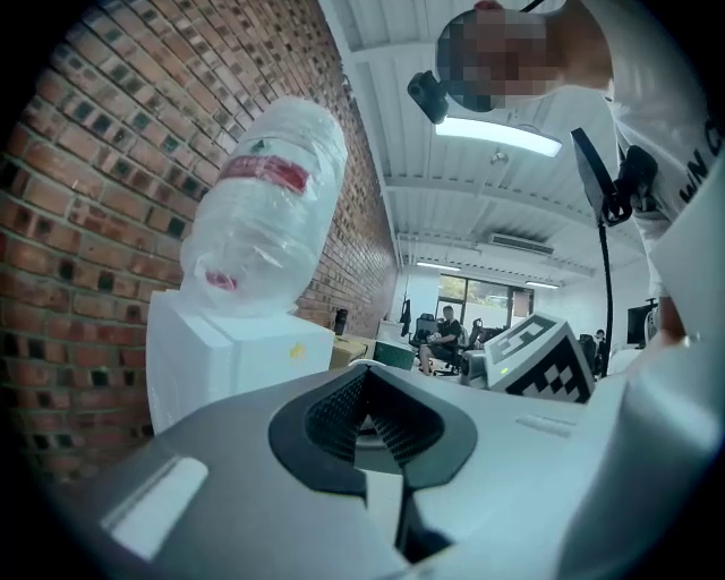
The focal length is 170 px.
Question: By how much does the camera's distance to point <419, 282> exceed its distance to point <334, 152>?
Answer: ~12.5 ft

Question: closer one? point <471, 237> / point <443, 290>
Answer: Point <471, 237>

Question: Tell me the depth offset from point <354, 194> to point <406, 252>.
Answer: ~9.0 ft

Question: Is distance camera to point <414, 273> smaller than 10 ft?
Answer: No

